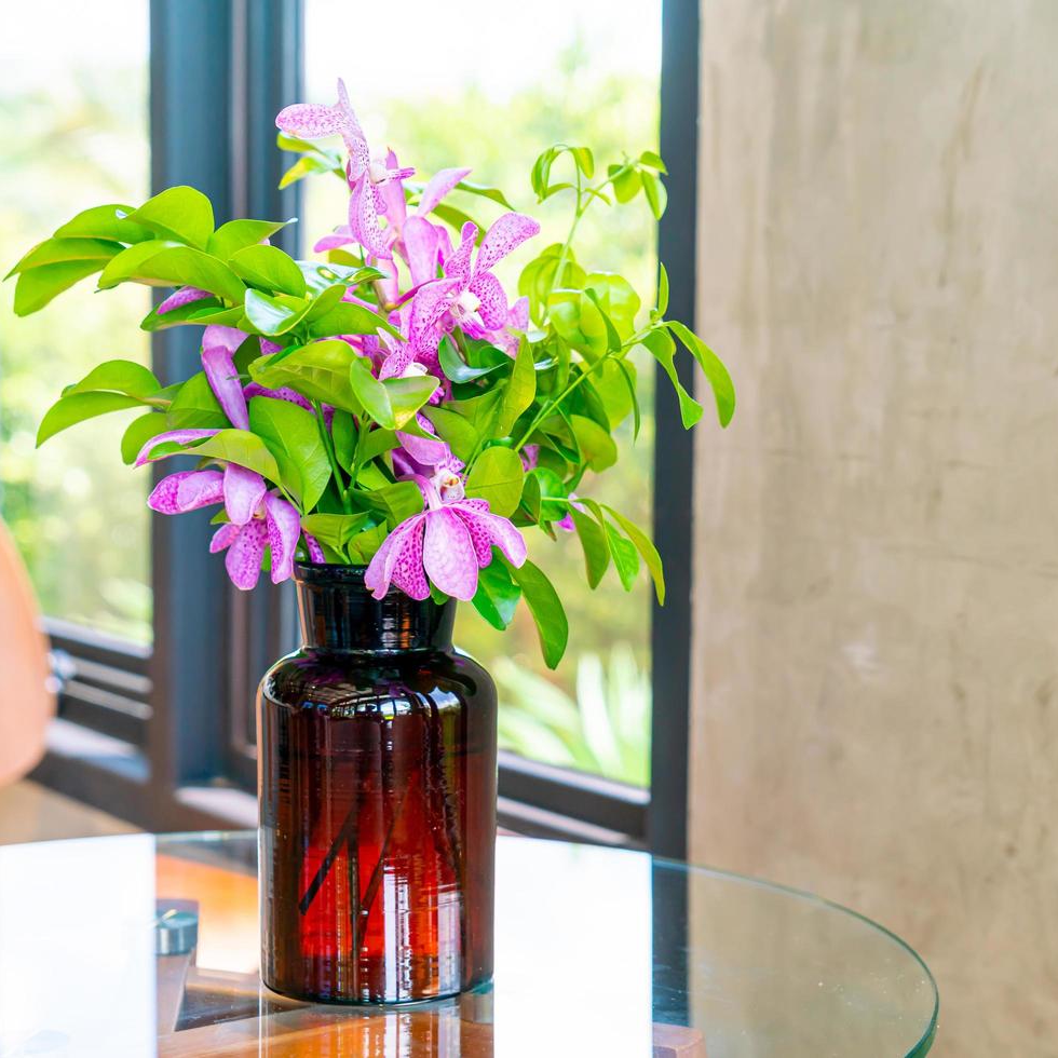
**The amber glass vase at (376,800) — how wide is it in reality in centimeters?**
9.9

**What is the longest dimension of the vase neck at (366,614) in centimeters?**
6.7

**What's your best estimate of how long the green leaf at (293,448) is in centimeters?**
4.8

**Please estimate how far the green leaf at (293,448) lies from the amber glass vase at (376,800). [centimeters]**
15.5

**The amber glass vase at (376,800) — real length in centimeters?**
18.5

